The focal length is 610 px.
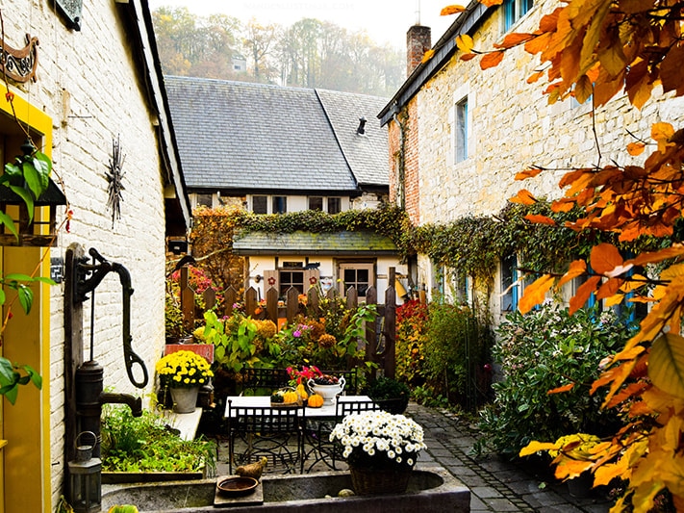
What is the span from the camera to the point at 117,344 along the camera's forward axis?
4.59 metres

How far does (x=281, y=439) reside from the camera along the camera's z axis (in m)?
6.80

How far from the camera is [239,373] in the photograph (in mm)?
7433

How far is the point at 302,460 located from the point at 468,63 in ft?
21.5

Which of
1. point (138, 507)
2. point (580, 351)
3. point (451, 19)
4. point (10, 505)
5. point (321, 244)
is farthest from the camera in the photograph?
point (321, 244)

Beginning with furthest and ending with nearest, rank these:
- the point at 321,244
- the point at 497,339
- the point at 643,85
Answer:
the point at 321,244 → the point at 497,339 → the point at 643,85

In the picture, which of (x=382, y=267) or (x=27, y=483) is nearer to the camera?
(x=27, y=483)

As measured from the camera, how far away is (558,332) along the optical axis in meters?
5.85

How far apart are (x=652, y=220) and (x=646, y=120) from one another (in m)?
4.75

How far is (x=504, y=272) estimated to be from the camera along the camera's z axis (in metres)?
8.06

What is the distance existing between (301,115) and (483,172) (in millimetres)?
13704

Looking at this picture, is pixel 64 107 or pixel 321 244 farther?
pixel 321 244

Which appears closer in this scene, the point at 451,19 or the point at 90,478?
the point at 90,478

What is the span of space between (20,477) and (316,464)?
11.8 ft

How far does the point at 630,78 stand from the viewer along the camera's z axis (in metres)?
1.07

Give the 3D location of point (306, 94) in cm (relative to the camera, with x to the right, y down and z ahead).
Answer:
(-132, -601, 2264)

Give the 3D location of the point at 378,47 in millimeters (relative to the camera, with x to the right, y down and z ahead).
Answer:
(2478, -14133, 41147)

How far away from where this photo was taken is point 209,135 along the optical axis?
1924 cm

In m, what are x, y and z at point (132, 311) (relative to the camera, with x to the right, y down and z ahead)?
(-1.76, 0.46, 5.13)

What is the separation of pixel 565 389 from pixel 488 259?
7248 millimetres

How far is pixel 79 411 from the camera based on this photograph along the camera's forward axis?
3.29 m

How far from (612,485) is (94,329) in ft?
13.8

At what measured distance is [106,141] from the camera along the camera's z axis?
4.21 m
